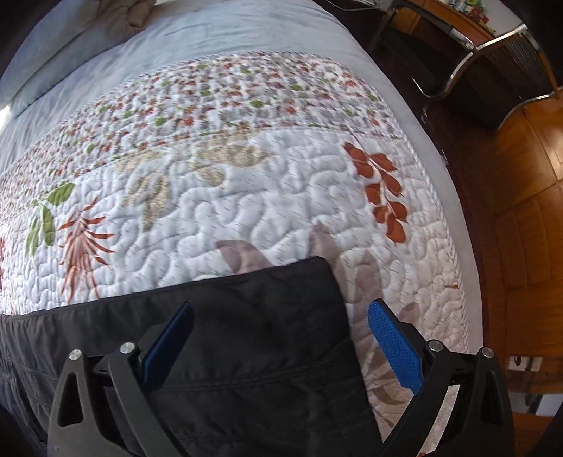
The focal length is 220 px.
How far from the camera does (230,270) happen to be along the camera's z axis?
136 mm

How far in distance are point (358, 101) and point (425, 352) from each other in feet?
0.800

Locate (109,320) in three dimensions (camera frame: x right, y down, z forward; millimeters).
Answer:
(-125, 59, 112)

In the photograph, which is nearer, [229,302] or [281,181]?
[229,302]

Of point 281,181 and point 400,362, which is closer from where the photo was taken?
point 400,362

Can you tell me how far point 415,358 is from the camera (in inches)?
2.39

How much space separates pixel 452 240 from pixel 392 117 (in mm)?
154

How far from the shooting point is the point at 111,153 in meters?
0.154

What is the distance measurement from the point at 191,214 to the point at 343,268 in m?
0.112

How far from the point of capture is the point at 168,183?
0.149 metres

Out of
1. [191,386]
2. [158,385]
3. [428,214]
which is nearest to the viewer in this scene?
[158,385]

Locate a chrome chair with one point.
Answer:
(493, 64)

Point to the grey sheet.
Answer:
[211,31]

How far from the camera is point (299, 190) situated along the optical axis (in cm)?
15.3

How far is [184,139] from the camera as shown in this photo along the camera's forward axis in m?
0.160

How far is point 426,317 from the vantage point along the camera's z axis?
14.0 cm

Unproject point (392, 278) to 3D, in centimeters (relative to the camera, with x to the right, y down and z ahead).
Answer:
(8.2, 2.9, 14.4)

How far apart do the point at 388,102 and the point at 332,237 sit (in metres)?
0.212

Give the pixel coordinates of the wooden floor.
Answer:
[521, 197]

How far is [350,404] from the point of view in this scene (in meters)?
0.112
